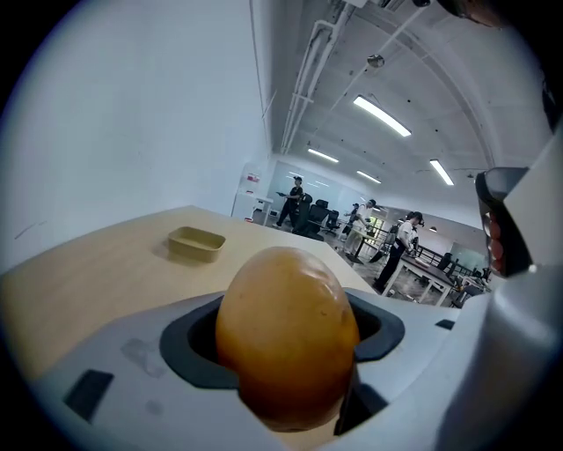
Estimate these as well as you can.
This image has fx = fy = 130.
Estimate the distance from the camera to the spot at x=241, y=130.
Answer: approximately 1.164 meters
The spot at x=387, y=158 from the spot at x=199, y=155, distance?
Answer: approximately 5.446 meters
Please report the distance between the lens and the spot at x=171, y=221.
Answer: approximately 0.470 meters
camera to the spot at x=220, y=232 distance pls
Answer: approximately 0.555 meters
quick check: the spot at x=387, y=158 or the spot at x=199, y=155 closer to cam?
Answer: the spot at x=199, y=155
